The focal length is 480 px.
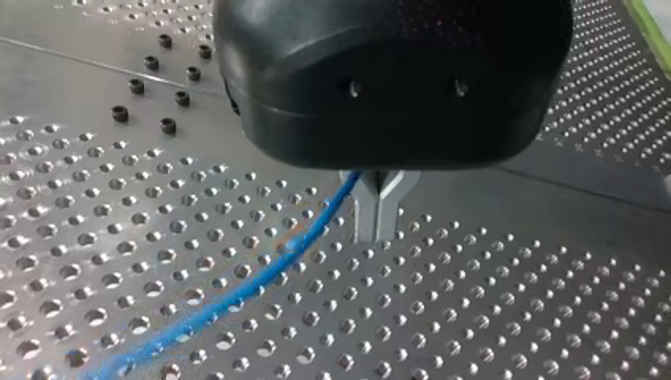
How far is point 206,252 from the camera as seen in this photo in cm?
26.2

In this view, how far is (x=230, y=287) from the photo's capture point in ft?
0.827

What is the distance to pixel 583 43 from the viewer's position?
57.7cm

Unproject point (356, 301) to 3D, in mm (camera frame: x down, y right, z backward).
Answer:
(54, 9, -267)

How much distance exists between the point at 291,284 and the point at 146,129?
141mm

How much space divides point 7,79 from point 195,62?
12.1cm

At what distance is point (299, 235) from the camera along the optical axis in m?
0.286

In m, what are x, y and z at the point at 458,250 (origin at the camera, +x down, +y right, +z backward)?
(0.030, 0.077, -0.314)

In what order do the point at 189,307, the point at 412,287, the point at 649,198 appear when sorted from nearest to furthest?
the point at 189,307
the point at 412,287
the point at 649,198

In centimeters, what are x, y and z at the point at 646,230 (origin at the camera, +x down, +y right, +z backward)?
(2.0, 23.8, -37.6)

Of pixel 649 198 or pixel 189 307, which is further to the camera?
pixel 649 198

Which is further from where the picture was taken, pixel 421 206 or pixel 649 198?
pixel 649 198

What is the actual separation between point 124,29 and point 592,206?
1.267ft

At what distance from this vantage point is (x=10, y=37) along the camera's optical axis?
329 millimetres

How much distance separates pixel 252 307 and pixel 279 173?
0.324ft

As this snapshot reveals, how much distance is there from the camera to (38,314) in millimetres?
219

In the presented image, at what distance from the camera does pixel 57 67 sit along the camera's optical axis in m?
0.323

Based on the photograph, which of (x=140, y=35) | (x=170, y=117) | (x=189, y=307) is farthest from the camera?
(x=140, y=35)

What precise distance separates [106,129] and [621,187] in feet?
1.298

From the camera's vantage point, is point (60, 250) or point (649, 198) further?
point (649, 198)

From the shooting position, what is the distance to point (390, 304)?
270 millimetres

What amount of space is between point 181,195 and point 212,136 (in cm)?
5.5

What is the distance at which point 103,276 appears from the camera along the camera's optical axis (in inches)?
9.38
